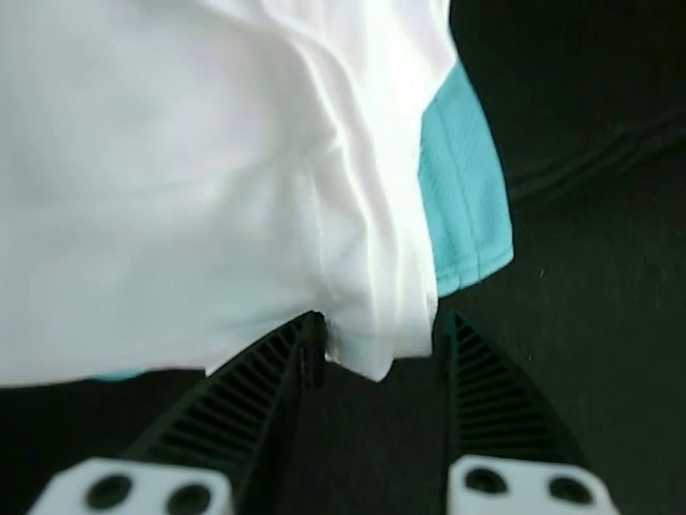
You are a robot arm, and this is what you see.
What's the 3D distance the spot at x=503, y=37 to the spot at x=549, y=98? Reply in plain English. Roughly 3.3cm.
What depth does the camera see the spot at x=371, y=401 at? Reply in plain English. It's roughly 23.3cm from the lens.
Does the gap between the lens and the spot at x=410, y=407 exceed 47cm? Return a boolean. False
